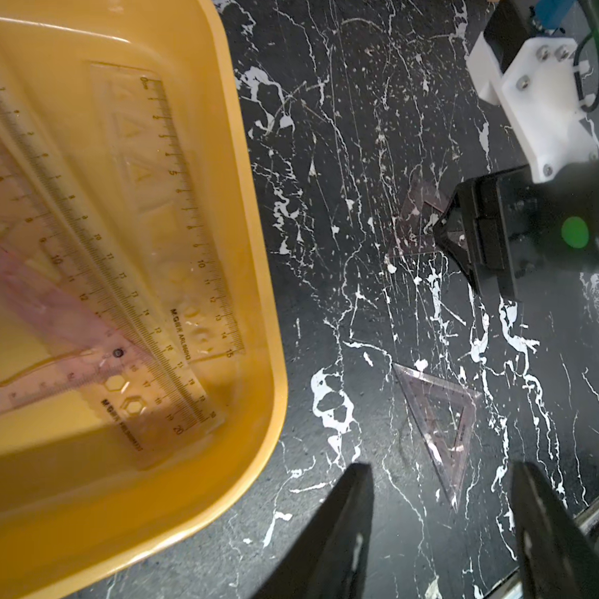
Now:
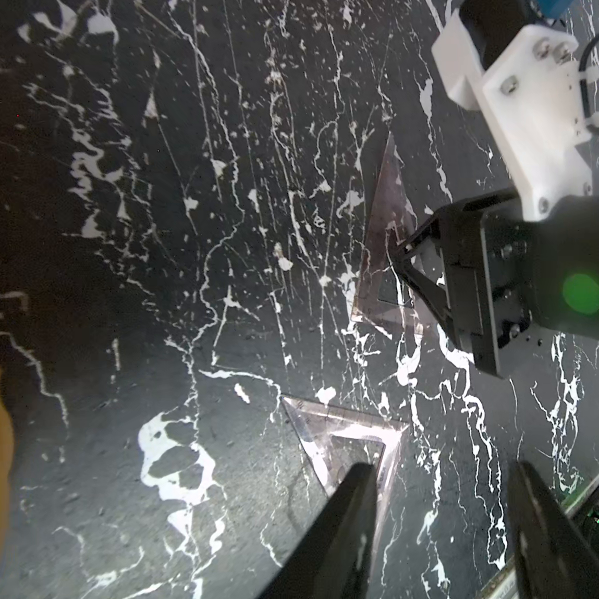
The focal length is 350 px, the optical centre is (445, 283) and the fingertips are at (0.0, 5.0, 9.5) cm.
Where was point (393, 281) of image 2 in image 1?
[465, 280]
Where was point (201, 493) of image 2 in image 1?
[346, 426]
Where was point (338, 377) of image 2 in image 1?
[428, 352]
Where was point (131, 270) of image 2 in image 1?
[304, 274]
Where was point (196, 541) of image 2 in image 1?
[344, 458]
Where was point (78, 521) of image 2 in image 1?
[281, 433]
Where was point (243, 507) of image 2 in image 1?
[371, 440]
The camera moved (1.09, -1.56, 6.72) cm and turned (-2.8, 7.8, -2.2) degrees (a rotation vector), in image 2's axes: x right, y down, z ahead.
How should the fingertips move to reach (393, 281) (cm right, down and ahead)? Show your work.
Match in image 1: (465, 280)
Lens distortion: small
Without the rotation = (465, 280) rotated by (2.8, -7.8, 2.2) degrees = (418, 263)
Disparity in x = 418 - 393 = 25 px
Pixels from centre = 418 - 445 = -27 px
Depth = (focal length * move right - pixels from centre * move ahead) / disparity = (350 * 1.09 - (-27) * 6.72) / 25 = (381.5 - (-181.44)) / 25 = 562.94 / 25 = 22.5 cm
Right of the camera = (x - centre x) * depth / focal length = (393 - 445) * 22.5 / 350 = -3.3 cm
Down from the camera = (y - centre y) * depth / focal length = (281 - 283) * 22.5 / 350 = -0.1 cm
From the fingertips = (right, down, depth) - fingertips = (-3.3, -0.1, 22.5) - (0.0, 5.0, 9.5) = (-3.3, -5.1, 13.0) cm
Would the fingertips close on that exact spot? no
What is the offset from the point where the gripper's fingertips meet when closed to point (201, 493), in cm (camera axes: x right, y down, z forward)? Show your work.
Match in image 1: (346, 426)
Lens distortion: small
Without the rotation = (346, 426) rotated by (2.8, -7.8, 2.2) degrees = (289, 408)
Disparity in x = 289 - 201 = 88 px
Pixels from centre = 289 - 445 = -156 px
Depth = (focal length * move right - pixels from centre * move ahead) / disparity = (350 * 1.09 - (-156) * 6.72) / 88 = (381.5 - (-1048.32)) / 88 = 1429.82 / 88 = 16.2 cm
Right of the camera ~ -11.3 cm
Down from the camera ~ 9.1 cm
From the fingertips = (right, down, depth) - fingertips = (-11.3, 9.1, 16.2) - (0.0, 5.0, 9.5) = (-11.3, 4.1, 6.7) cm
Would the fingertips close on that exact spot? no
